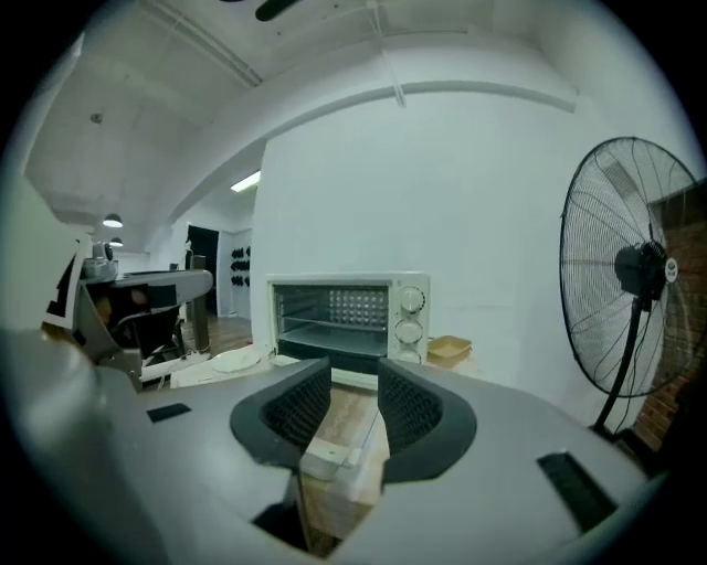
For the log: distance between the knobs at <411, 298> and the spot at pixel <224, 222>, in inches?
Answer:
197.6 in
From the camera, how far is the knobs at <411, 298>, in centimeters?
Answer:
29.9 cm
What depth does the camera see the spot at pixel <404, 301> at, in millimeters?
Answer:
301 mm
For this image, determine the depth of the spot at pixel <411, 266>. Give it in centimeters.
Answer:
68.2 cm
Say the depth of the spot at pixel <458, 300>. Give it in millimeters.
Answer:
613 mm
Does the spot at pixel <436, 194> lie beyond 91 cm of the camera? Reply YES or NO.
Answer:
NO
